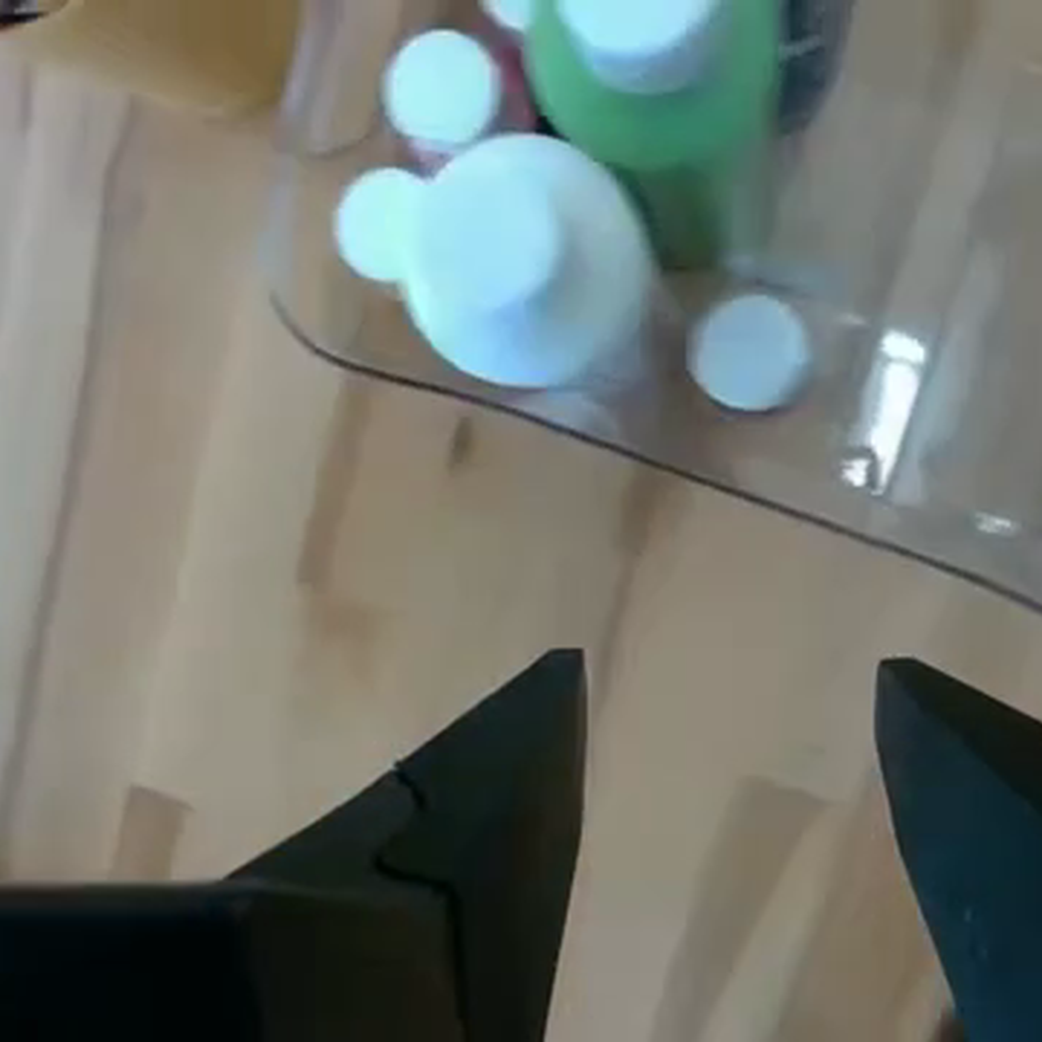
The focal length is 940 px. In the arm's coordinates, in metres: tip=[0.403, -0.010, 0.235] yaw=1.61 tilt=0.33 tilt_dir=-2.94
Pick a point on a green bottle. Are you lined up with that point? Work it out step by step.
Green bottle: at (655, 131)
Spot straight below the gripper: (715, 566)
Gap right in the picture ≈ -0.012 m
Gap up in the picture ≈ 0.094 m
Picture right, in the arm's axes = (cos(yaw), sin(yaw)) = (cos(1.61), sin(1.61)) = (-0.039, 0.999)
Picture up, in the arm's axes = (-sin(yaw), cos(yaw)) = (-0.999, -0.039)
Move = gap right · picture right + gap up · picture up = -0.012 · (-0.039, 0.999) + 0.094 · (-0.999, -0.039) = (-0.093, -0.016) m
Target = tip + move = (0.403, -0.010) + (-0.093, -0.016) = (0.310, -0.026) m
Distance to move = √((-0.093)² + (-0.016)²) = 0.094 m
Lined up (within 0.02 m)? 0.094 ≥ 0.02, so no
